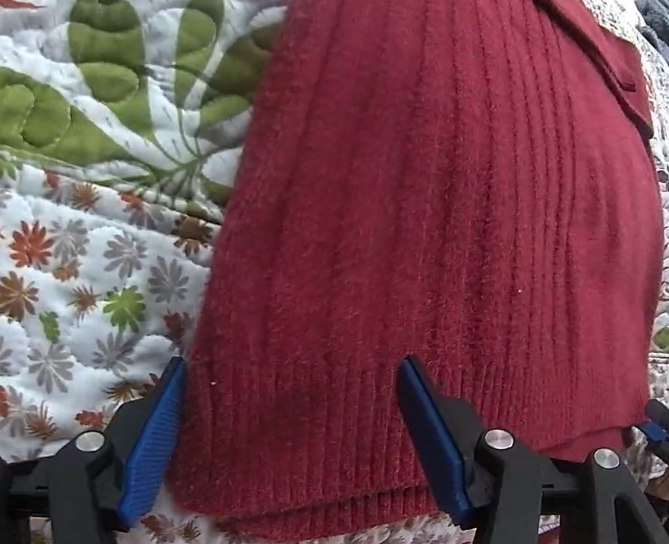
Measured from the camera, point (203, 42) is 11.6 cm away.
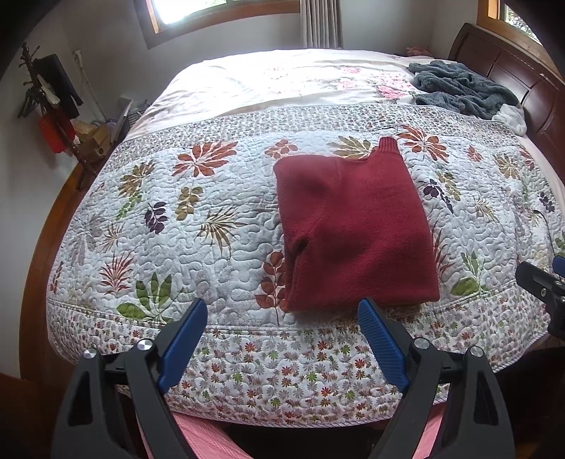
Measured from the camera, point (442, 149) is 43.7 cm away.
